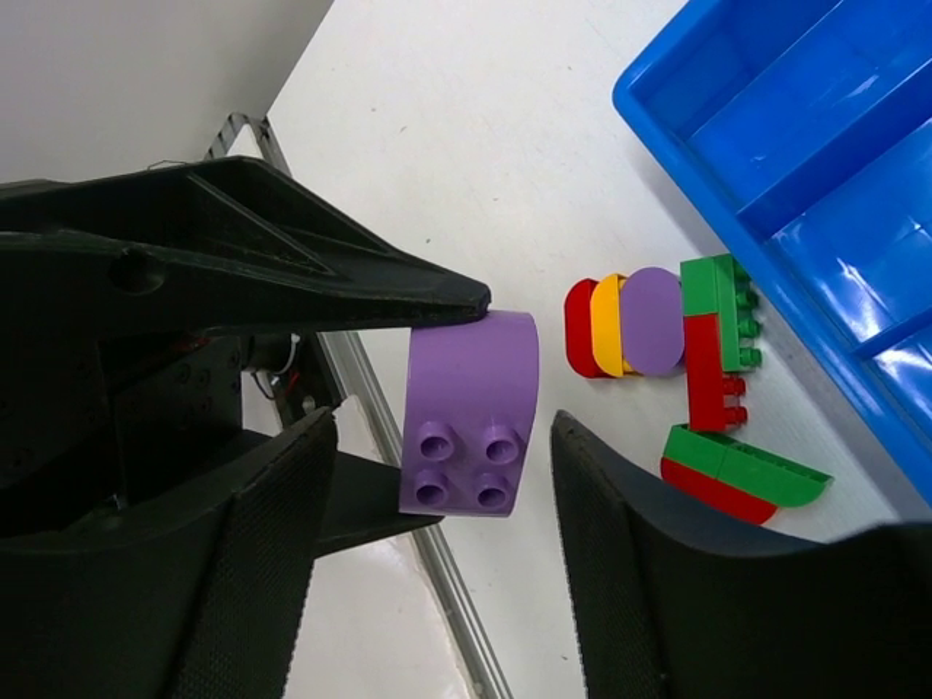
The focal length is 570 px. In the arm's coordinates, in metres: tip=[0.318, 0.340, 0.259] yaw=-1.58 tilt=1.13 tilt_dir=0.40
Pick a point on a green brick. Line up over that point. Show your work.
Green brick: at (693, 450)
Spot straight below the gripper: (442, 421)
Gap right in the image ≈ -0.006 m, ignoring height (the point only appears right of the landing spot because of the viewpoint)
Gap up in the image ≈ -0.017 m
Image right, in the arm's axes = (cos(yaw), sin(yaw)) = (cos(-1.58), sin(-1.58)) = (-0.009, -1.000)
Image up, in the arm's axes = (-sin(yaw), cos(yaw)) = (1.000, -0.009)
Move = gap right × image right + gap up × image up = -0.006 × (-0.009, -1.000) + (-0.017) × (1.000, -0.009) = (-0.017, 0.006) m
Goal = tip + move = (0.318, 0.340) + (-0.017, 0.006) = (0.301, 0.346) m
Length of the move = √((-0.017)² + 0.006²) = 0.018 m
Already lined up (within 0.02 m)? 0.018 < 0.02, so yes
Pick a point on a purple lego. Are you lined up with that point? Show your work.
Purple lego: at (474, 372)
Spot straight below the gripper: (442, 421)
Gap right in the image ≈ 0.016 m
Gap up in the image ≈ 0.012 m
Image right, in the arm's axes = (cos(yaw), sin(yaw)) = (cos(-1.58), sin(-1.58)) = (-0.009, -1.000)
Image up, in the arm's axes = (-sin(yaw), cos(yaw)) = (1.000, -0.009)
Move = gap right × image right + gap up × image up = 0.016 × (-0.009, -1.000) + 0.012 × (1.000, -0.009) = (0.012, -0.016) m
Goal = tip + move = (0.318, 0.340) + (0.012, -0.016) = (0.330, 0.324) m
Length of the move = √(0.012² + (-0.016)²) = 0.02000 m
Lined up (within 0.02 m)? 0.02000 ≥ 0.02, so no
